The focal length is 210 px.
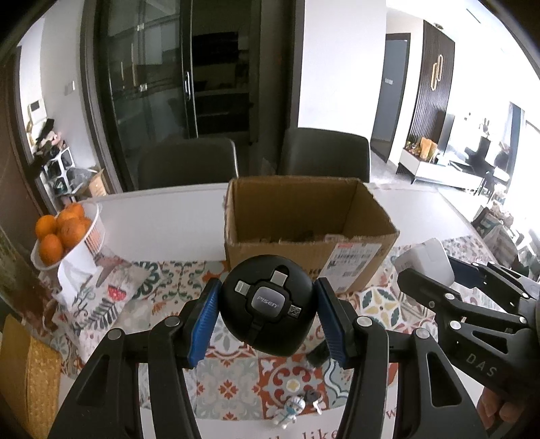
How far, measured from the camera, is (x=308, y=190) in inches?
13.98

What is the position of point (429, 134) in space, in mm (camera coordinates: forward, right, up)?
(2005, 2261, 1327)

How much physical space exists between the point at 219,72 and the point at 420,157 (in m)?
2.92

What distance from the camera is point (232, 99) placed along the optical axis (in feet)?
8.41

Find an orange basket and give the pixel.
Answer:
(84, 233)

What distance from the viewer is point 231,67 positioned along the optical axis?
2195 mm

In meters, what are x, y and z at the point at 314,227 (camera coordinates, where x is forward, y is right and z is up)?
(0.417, 0.095, 0.005)

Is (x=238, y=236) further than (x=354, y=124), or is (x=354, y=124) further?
(x=354, y=124)

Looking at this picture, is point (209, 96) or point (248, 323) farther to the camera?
point (209, 96)

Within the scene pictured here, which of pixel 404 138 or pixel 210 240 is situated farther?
pixel 404 138

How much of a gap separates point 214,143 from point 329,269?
1.746 ft

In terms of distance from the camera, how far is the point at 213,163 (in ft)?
2.06

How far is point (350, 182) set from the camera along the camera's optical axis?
1.146ft

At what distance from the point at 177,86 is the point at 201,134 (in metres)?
1.89

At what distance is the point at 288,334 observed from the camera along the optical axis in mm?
97

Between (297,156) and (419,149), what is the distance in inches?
91.22

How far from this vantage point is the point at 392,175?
2.39 metres

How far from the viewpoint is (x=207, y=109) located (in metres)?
2.62
